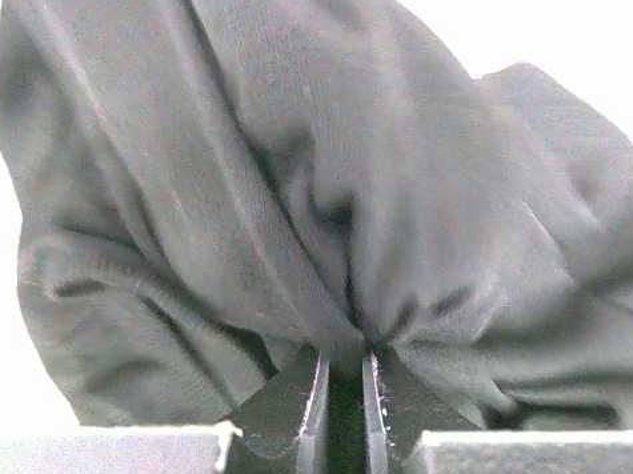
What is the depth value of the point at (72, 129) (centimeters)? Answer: The camera is separated from the point at (72, 129) by 14.1 cm.
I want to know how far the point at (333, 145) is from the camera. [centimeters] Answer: The range from the camera to the point at (333, 145) is 13.5 cm.
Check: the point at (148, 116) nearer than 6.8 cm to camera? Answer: no
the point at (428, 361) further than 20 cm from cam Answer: no
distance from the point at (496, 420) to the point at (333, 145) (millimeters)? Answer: Measured point to point, the point at (496, 420) and the point at (333, 145) are 96 mm apart.
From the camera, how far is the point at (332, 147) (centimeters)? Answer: The point at (332, 147) sits 13.5 cm from the camera.
